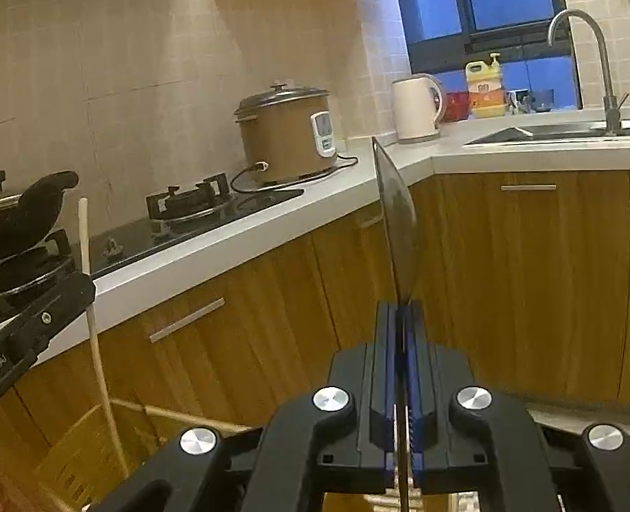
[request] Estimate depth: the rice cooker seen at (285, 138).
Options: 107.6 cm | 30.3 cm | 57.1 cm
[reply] 107.6 cm
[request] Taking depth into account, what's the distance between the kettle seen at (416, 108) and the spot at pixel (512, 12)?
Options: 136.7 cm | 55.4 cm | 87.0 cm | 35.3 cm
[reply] 55.4 cm
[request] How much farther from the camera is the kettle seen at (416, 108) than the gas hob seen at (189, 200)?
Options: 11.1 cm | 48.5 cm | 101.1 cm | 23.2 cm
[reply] 48.5 cm
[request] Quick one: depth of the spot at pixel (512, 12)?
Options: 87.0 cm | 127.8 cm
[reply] 127.8 cm
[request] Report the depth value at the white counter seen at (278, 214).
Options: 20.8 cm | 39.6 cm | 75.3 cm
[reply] 75.3 cm
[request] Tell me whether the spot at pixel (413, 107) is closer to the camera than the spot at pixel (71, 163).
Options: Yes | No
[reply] No
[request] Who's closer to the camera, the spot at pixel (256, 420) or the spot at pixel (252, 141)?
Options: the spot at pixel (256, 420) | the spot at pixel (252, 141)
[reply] the spot at pixel (256, 420)
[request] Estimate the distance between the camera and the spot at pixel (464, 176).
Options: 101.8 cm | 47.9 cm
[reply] 101.8 cm
